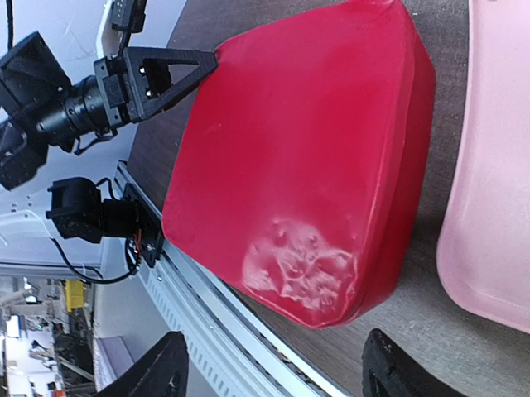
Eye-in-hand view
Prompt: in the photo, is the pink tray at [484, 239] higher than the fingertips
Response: yes

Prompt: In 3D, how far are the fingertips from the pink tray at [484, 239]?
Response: approx. 5.1in

